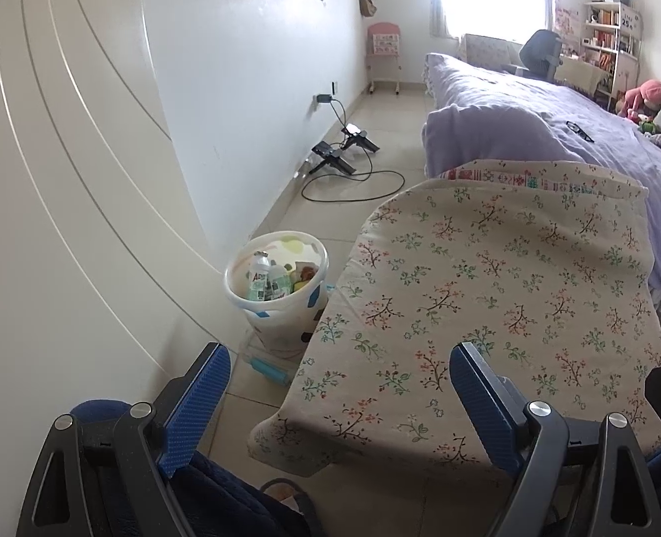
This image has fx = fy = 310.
How far away does the worktop seen at (x=476, y=285) sit from the point where this was shot? Reply in plain English.

About 0.419 metres.

How much distance separates the camera from the bin seen at (x=276, y=275)? Reply in plain English.

About 0.524 metres.

Estimate depth: the point at (x=277, y=459). Reply in plain English.

Approximately 0.352 metres.

how far away is the point at (x=494, y=184) from the camera in this shot
Reply in plain English.

The depth is 0.450 metres.

Please give distance of the worktop seen at (x=476, y=285) from the bin seen at (x=276, y=275). Reply in plain English.

I'd say 0.327 metres.

